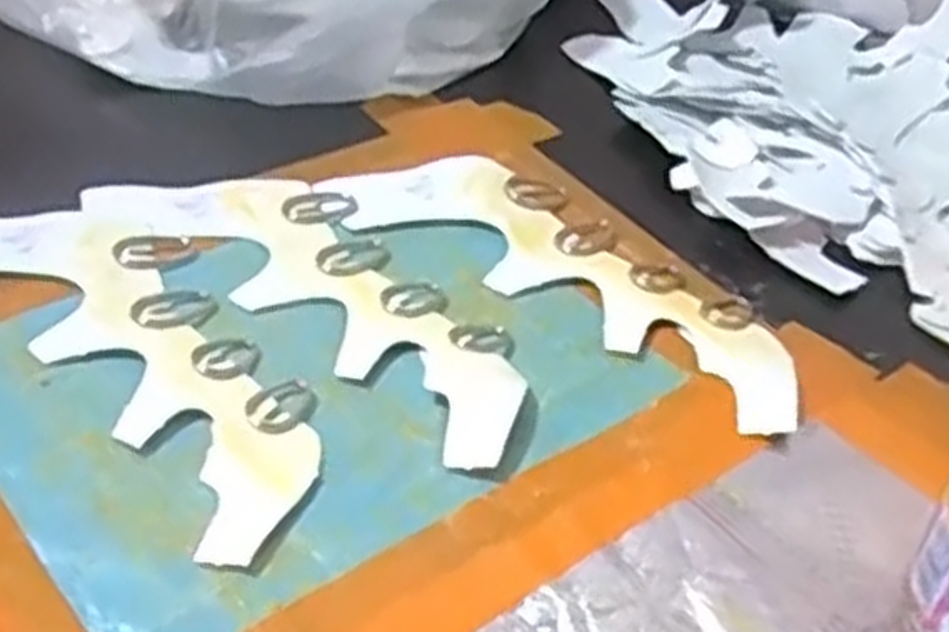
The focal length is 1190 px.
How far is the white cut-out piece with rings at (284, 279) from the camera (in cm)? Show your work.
Edges: (98, 188), (494, 468)
Physical size ≈ 19.9 cm
Apparent size = √((494 − 98)² + (468 − 188)²) = 485 px
Depth = focal length × physical size / apparent size = 1190 × 19.9 / 485 = 48.8 cm
